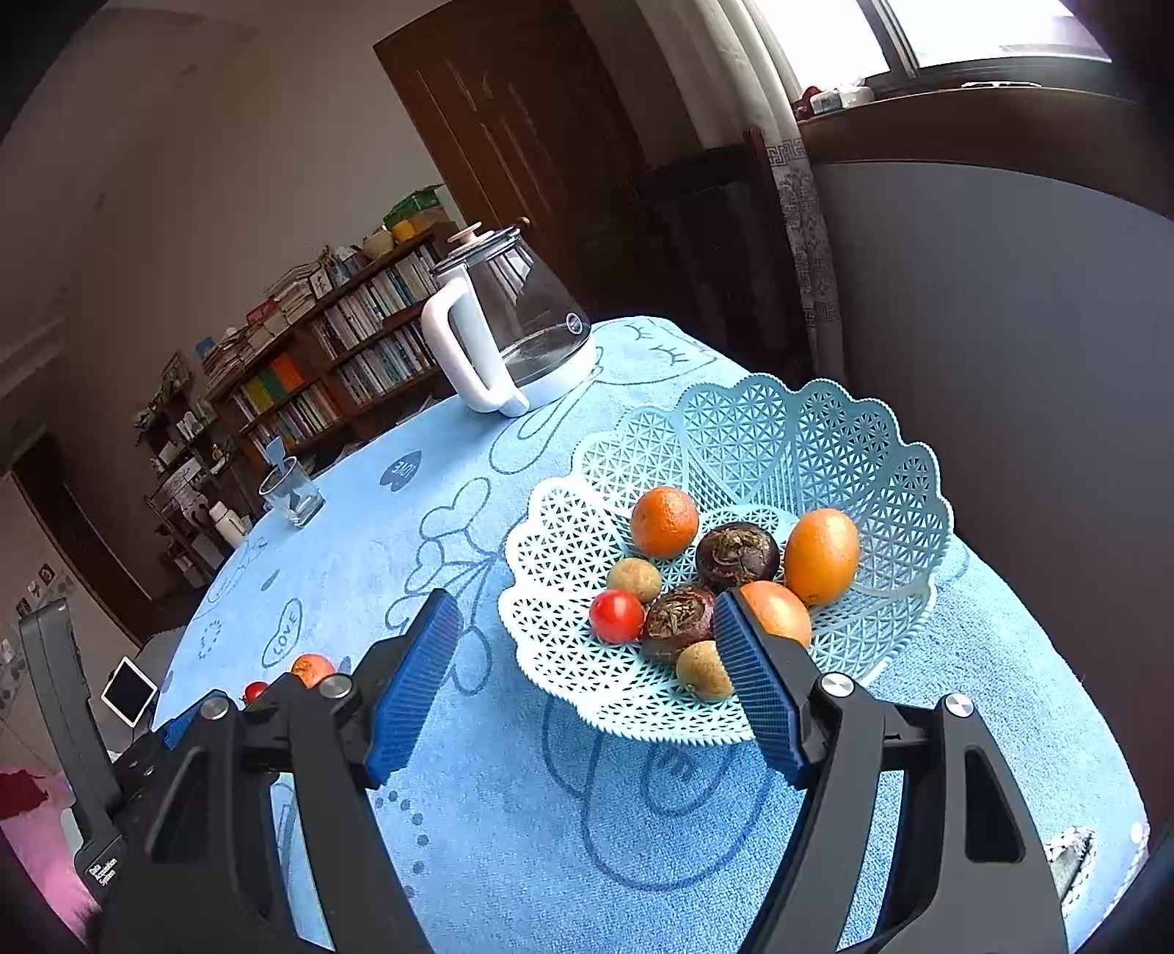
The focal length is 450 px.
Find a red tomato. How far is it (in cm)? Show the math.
Position in the image: (617, 614)
Opposite edges: (589, 616), (643, 616)
Size in pixels = 643 - 589 = 54 px
Actual size: about 2.6 cm
Distance from the camera = focal length * actual size / size in pixels = 450 * 2.6 / 54 = 21.7 cm
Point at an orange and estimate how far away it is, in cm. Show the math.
Position in the image: (666, 521)
Opposite edges: (664, 486), (664, 558)
Size in pixels = 558 - 486 = 72 px
Actual size: about 3.8 cm
Distance from the camera = focal length * actual size / size in pixels = 450 * 3.8 / 72 = 23.8 cm
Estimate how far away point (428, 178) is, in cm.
149.0
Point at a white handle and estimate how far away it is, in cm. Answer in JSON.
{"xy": [483, 398], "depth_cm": 42.5}
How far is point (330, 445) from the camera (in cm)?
208.8
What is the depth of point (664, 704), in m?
0.168
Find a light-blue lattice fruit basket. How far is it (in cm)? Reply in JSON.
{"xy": [760, 452], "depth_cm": 25.9}
